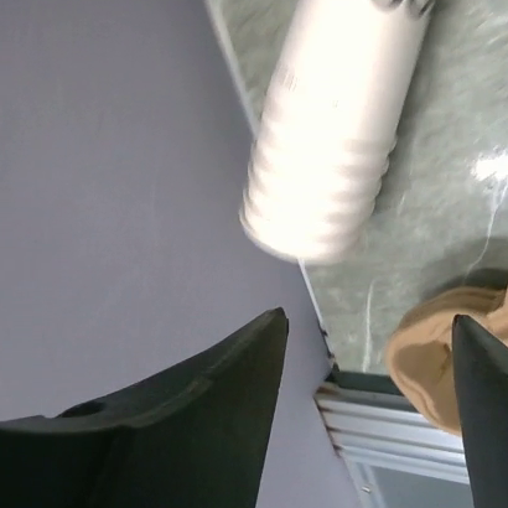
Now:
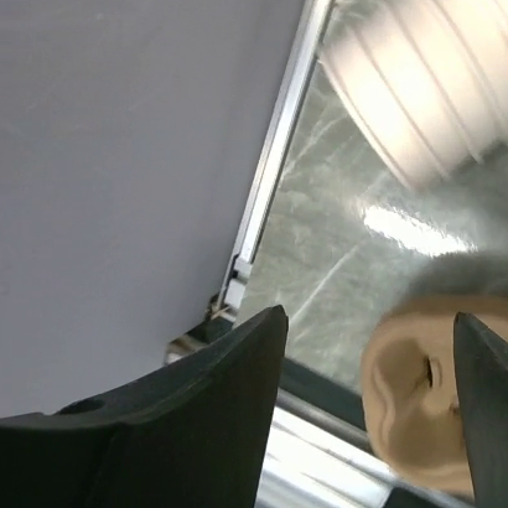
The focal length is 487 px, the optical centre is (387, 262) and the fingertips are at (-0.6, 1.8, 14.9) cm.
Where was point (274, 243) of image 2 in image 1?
[327, 306]
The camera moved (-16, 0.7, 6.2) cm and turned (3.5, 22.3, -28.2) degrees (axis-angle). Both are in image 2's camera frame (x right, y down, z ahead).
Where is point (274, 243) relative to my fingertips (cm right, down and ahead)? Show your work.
Match in image 1: (327, 306)
Lens distortion: small
Without the rotation = (327, 306) rotated by (-3.5, -22.3, 28.2) degrees = (96, 254)
Parallax in x = 96 − 274 = -178 px
Pixels from centre = 96 − 387 = -291 px
Depth = (focal length × move right − pixels from centre × move ahead) ÷ parallax = (487 × (-16) − (-291) × 6.2) ÷ (-178) = (-7792 − (-1804.2)) ÷ (-178) = -5987.8 ÷ (-178) = 33.6 cm
Right of the camera = (x − centre x) × depth ÷ focal length = (274 − 387) × 33.6 ÷ 487 = -7.8 cm
Down from the camera = (y − centre y) × depth ÷ focal length = (243 − 262) × 33.6 ÷ 487 = -1.3 cm
From the fingertips = (right, down, depth) − fingertips = (-7.8, -1.3, 33.6) − (-0.6, 1.8, 14.9) = (-7.2, -3.1, 18.7) cm
Is that point where the fingertips would close? no
